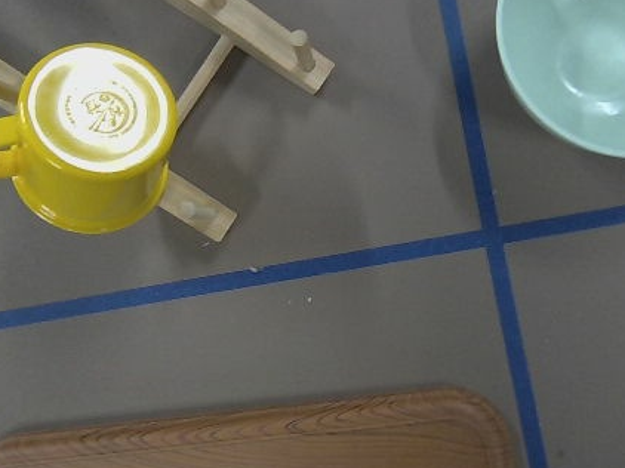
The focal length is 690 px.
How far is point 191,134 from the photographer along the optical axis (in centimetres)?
40.3

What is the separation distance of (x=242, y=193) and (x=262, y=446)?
0.141 metres

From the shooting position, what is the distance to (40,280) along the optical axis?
40.9 centimetres

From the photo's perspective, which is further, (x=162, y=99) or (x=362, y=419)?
(x=362, y=419)

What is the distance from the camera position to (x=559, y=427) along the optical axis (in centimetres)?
37.6

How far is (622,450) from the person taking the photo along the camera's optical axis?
1.223ft

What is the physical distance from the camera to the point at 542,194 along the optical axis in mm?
382

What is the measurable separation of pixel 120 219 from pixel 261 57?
0.120m

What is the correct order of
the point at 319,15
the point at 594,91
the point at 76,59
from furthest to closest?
the point at 319,15 → the point at 594,91 → the point at 76,59

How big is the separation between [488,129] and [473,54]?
45 mm

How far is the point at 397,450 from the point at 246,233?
0.146 meters

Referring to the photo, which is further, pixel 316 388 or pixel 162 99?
pixel 316 388

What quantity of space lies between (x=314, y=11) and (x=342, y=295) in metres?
0.167

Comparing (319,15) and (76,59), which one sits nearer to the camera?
(76,59)

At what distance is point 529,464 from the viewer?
0.376 m

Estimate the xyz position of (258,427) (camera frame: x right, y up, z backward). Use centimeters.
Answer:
(-2.9, -10.5, -37.8)

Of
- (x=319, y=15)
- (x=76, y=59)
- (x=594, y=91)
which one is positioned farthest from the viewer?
(x=319, y=15)

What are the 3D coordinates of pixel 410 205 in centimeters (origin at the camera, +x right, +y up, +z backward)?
(5.6, 1.6, -38.9)

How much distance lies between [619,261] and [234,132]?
230mm

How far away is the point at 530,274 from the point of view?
381mm

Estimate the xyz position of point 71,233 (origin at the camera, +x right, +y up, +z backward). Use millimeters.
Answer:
(-141, 1, -408)

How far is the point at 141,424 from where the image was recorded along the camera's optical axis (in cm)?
39.3

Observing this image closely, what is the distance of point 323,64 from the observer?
1.247ft
